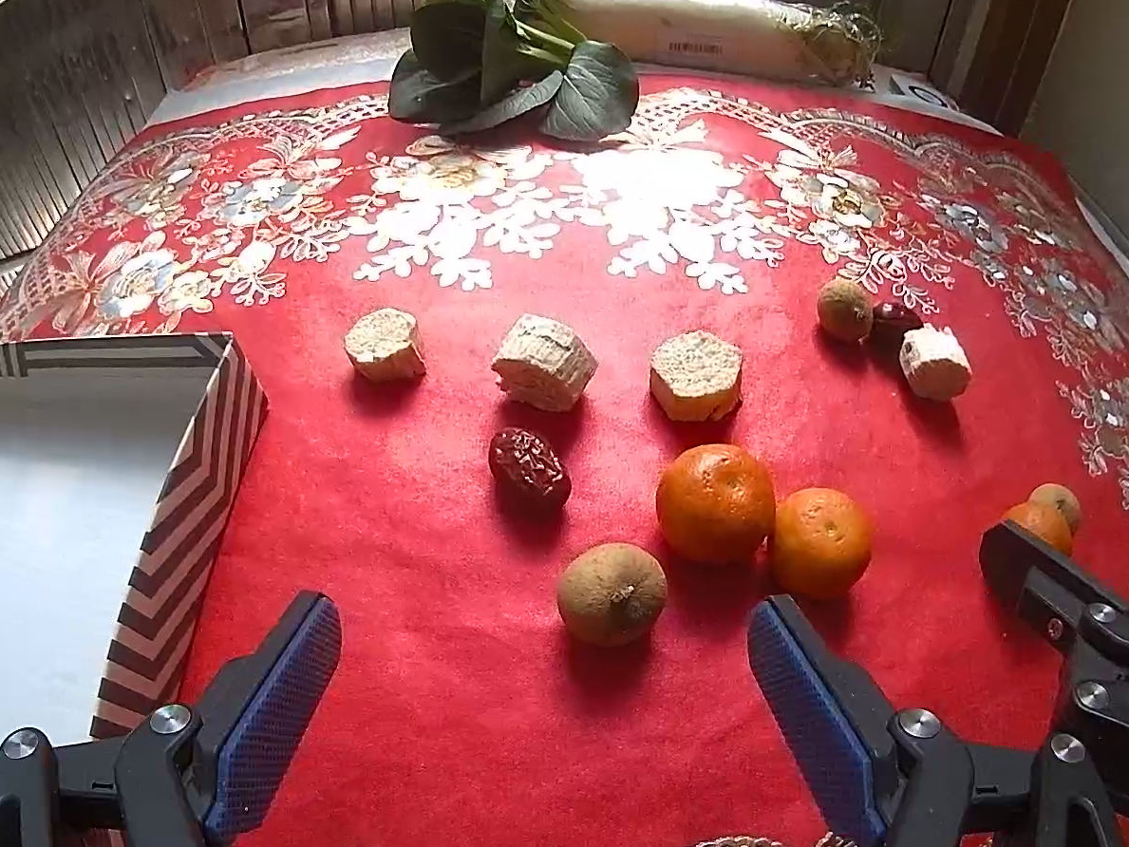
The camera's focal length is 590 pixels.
The red date sits 166 millimetres from the camera.
Based on the photo, the length of the red date is estimated at 28 millimetres.
In this image, the depth of the long white radish is roughly 339 millimetres.
The breadth of the red date is about 19 millimetres.
The width of the brown longan is 28 millimetres.
